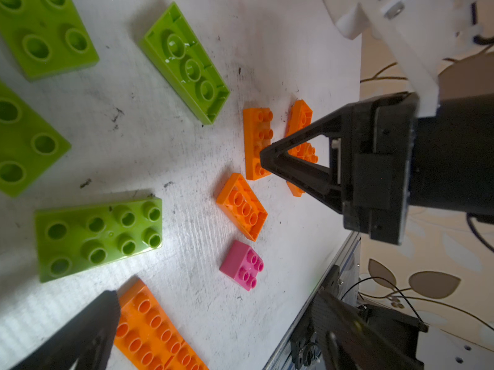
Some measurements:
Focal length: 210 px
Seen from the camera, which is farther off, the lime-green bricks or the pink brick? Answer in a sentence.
In this photo, of the lime-green bricks and the pink brick, the more distant one is the pink brick.
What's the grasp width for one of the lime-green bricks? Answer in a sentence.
The estimated width of one of the lime-green bricks is 3 cm.
